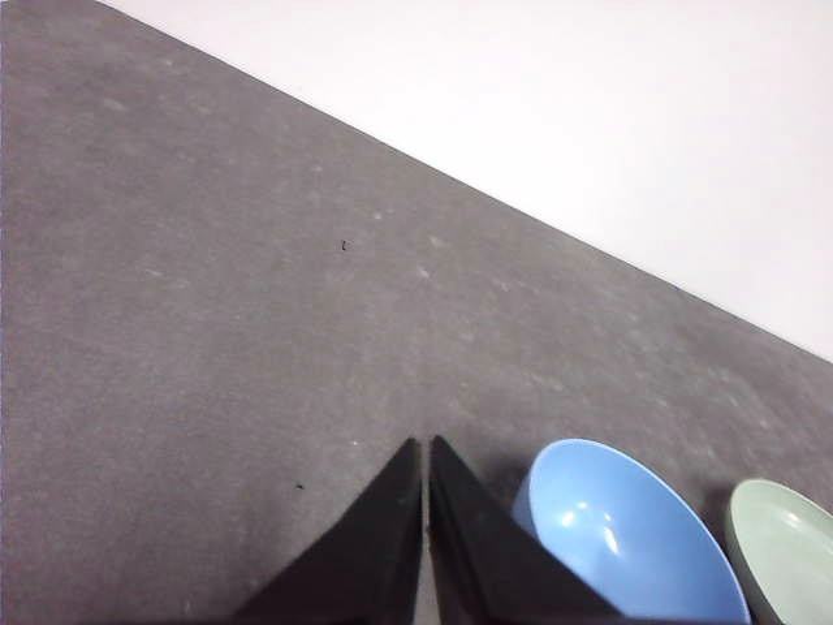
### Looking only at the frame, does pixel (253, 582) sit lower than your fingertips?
Yes.

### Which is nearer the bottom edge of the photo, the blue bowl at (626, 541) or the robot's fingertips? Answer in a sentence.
The blue bowl at (626, 541) is nearer the bottom of the photo than the robot's fingertips.

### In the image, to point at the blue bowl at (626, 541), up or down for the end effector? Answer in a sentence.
For the fingers to point right at the blue bowl at (626, 541), the wrist-cam view says move down.

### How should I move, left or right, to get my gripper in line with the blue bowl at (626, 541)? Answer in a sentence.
The blue bowl at (626, 541) is positioned to the gripper's right.

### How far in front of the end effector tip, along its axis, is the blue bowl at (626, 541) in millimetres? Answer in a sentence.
The approach depth from the fingertips to the blue bowl at (626, 541) is about 182 mm.

